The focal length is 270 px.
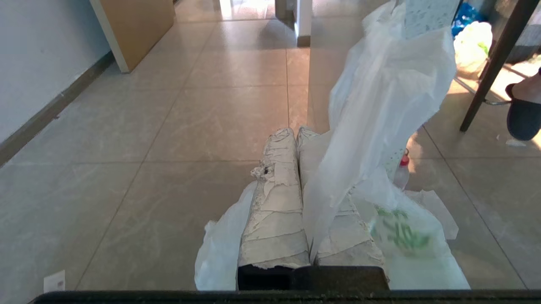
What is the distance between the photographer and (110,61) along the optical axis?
1.866m

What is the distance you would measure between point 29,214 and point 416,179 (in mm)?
1397

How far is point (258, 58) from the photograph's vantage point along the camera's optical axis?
1847 mm

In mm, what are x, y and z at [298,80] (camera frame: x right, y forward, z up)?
(158, 1587, 422)

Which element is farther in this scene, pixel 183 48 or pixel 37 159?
pixel 183 48

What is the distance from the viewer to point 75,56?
156.8 cm

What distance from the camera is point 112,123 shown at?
1339 millimetres

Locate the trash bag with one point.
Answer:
(380, 126)

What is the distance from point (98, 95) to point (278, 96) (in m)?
1.039

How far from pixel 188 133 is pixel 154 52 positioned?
3.592ft

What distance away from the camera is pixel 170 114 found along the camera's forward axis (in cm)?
138.2

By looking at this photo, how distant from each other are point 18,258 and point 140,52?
1.473 metres

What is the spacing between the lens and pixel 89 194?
1.009m

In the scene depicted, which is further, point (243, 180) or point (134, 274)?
point (243, 180)

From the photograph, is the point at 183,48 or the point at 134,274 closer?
the point at 134,274

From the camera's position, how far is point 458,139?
3.842 feet

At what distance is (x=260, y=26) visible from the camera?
2.322 meters

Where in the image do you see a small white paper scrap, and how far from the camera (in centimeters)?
[54, 280], 77.2 centimeters

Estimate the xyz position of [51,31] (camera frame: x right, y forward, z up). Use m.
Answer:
(-1.132, 1.402, 0.632)
